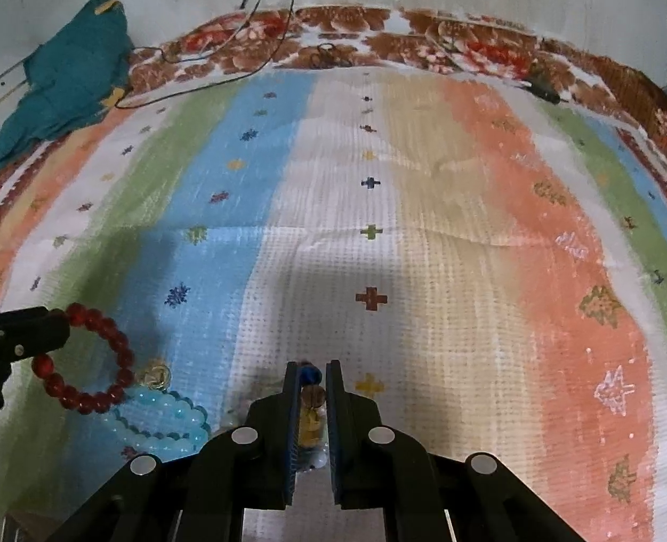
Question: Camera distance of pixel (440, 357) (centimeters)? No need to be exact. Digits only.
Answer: 18

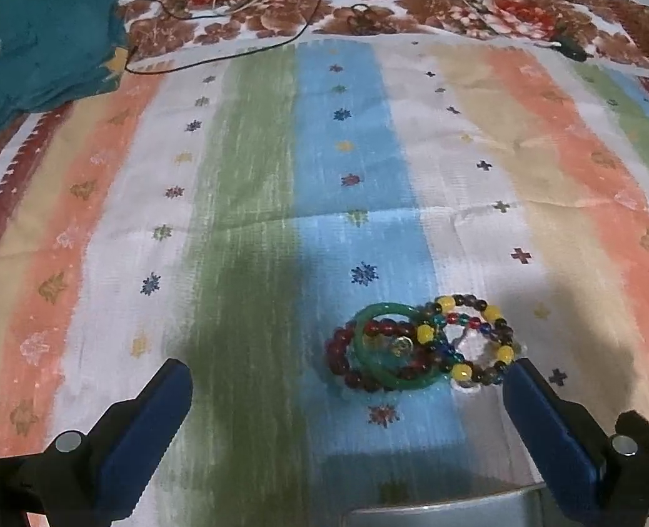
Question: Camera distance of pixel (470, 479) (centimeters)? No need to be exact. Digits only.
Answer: 22

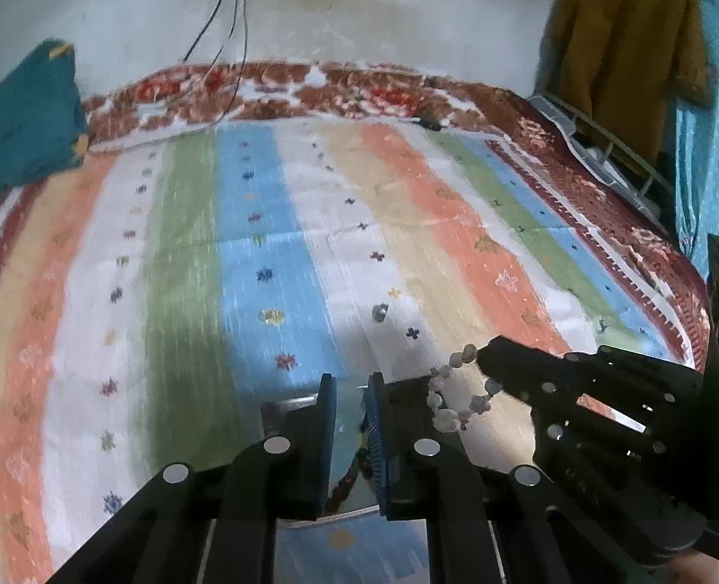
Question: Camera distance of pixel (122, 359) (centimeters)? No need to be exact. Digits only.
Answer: 26

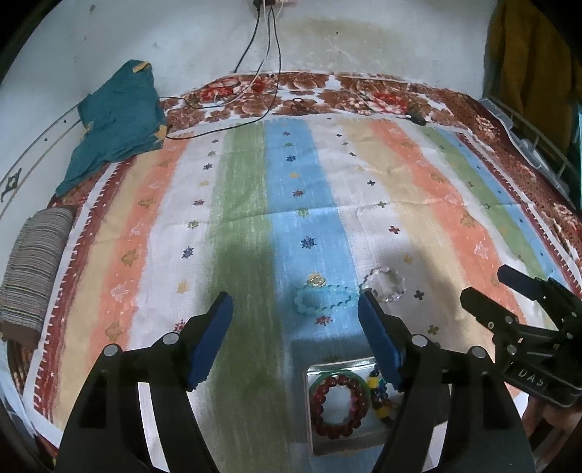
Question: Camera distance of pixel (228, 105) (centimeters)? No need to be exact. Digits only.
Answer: 65

